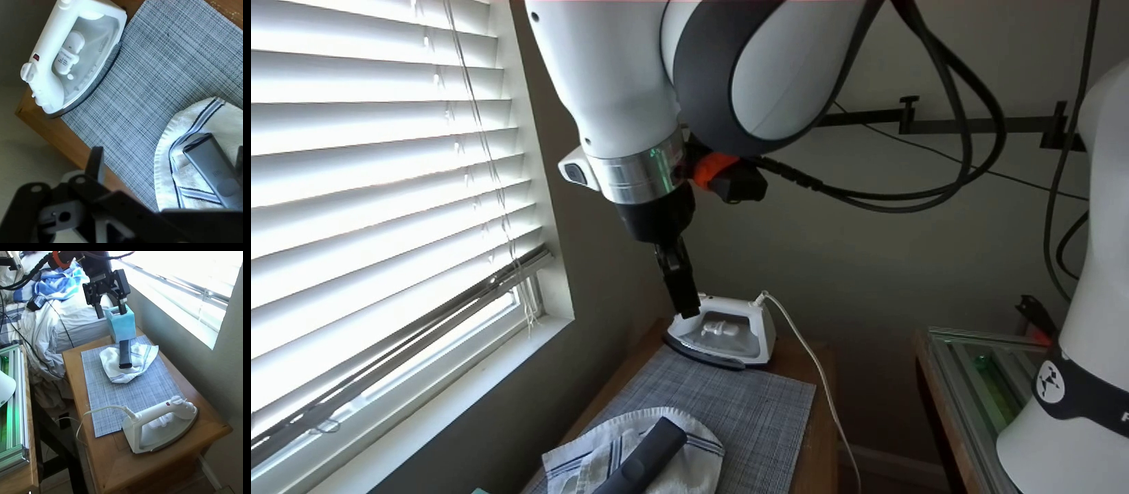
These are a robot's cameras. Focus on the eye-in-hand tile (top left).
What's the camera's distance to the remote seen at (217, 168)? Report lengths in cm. 36.4 cm
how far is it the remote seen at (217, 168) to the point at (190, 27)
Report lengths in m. 0.231 m
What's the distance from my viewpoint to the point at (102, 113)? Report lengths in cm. 48.2 cm
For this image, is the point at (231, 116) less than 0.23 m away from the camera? no
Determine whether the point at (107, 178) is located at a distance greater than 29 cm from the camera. yes
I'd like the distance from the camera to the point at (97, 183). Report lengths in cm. 11.2 cm
